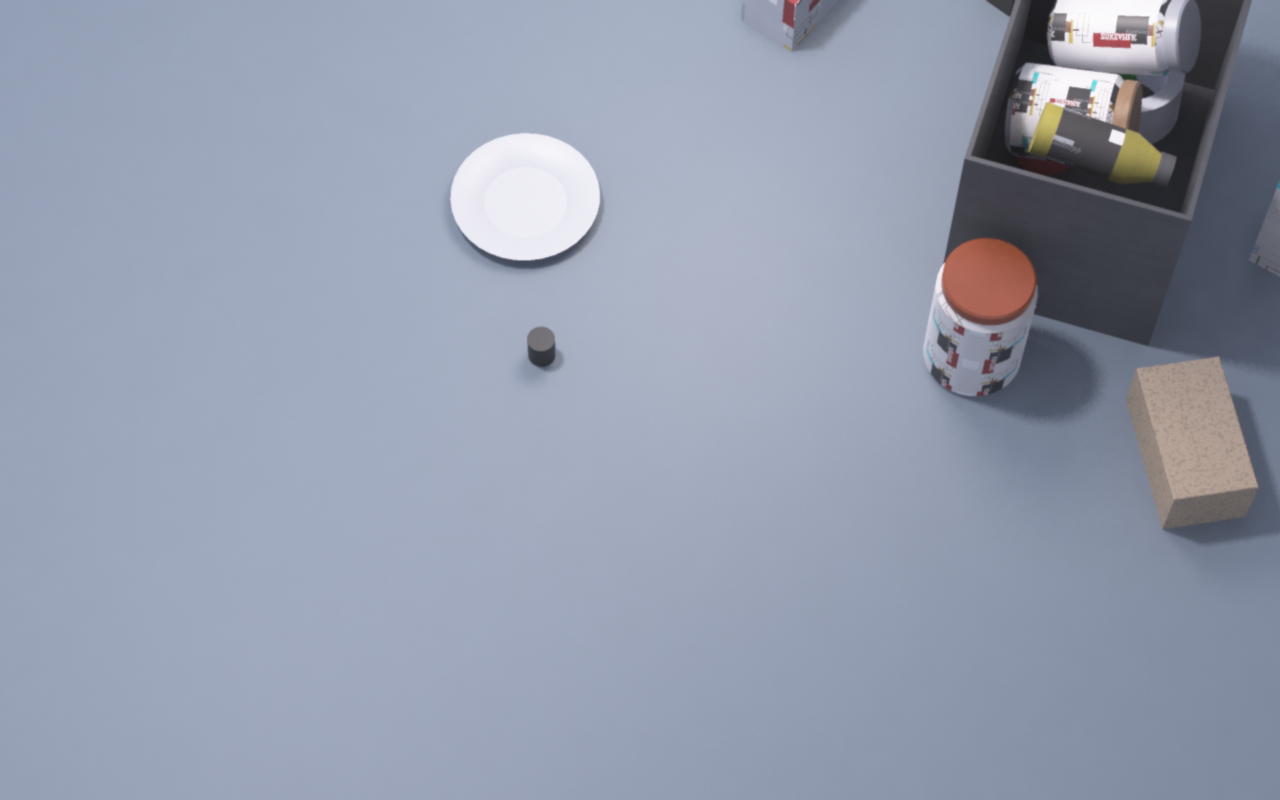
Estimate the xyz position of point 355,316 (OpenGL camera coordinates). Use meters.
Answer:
(-0.263, 0.077, -2.601)

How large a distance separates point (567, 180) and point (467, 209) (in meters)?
0.100

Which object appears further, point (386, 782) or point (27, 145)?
point (27, 145)

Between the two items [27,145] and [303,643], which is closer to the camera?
[303,643]

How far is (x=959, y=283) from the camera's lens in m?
2.457

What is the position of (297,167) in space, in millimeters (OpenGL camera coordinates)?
(-325, 221, -2677)

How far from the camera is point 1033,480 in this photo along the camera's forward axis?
2527 mm

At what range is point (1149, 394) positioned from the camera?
250.0cm

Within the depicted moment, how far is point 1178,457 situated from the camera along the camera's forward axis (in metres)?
2.471

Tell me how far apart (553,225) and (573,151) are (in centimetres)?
7.9

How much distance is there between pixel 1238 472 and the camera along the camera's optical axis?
2.464 m

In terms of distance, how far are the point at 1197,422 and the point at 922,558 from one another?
0.888ft

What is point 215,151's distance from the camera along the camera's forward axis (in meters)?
2.684

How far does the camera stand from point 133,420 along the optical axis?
2.548 meters

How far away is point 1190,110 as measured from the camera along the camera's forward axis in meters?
2.711

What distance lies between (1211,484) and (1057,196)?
0.287m

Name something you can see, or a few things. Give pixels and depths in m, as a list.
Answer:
- plate [525,196]: 2.659 m
